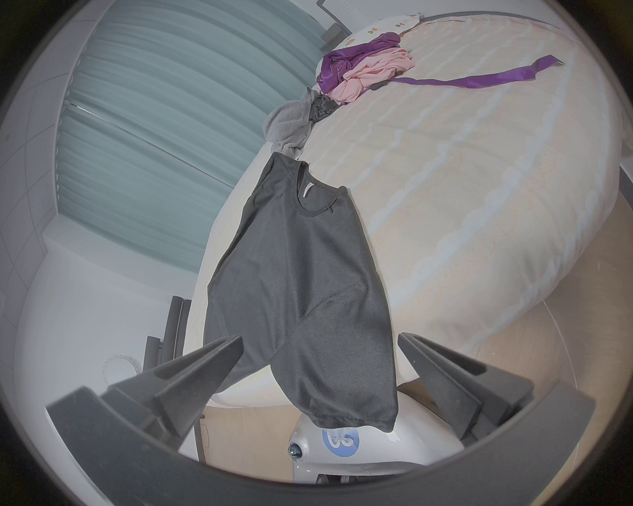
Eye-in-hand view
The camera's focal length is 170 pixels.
Prompt: What's the distance to pixel [265, 179] from the camera position in millimetres? Return JSON.
Response: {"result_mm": 432}

Prompt: Estimate the camera's range to pixel [465, 173]. [millimetres] Return JSON.
Response: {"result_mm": 118}

Prompt: What distance is there between pixel [196, 237] and pixel [238, 137] in millimetres? Return JSON.
Response: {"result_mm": 1361}

